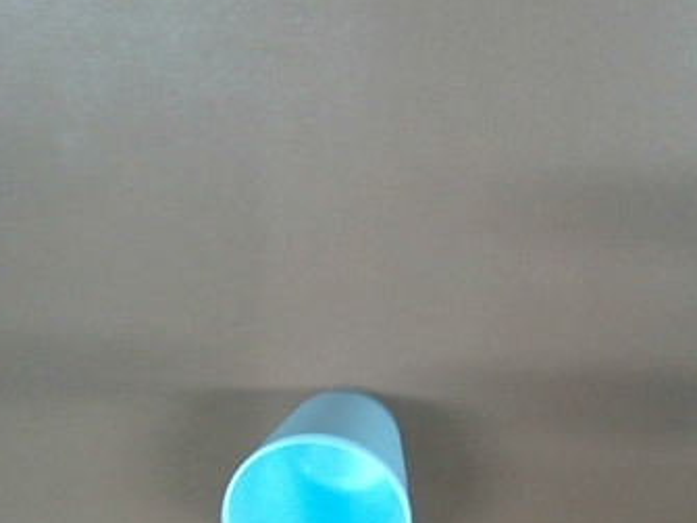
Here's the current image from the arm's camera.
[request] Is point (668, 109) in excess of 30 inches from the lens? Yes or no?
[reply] no
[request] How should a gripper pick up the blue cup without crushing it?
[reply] Grip it gently
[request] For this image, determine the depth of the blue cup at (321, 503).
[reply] about 15.6 inches
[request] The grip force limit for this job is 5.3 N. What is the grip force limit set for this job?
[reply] 5.3 N
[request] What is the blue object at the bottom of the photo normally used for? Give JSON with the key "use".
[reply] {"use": "holding drinks"}
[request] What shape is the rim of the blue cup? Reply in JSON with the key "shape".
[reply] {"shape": "round"}
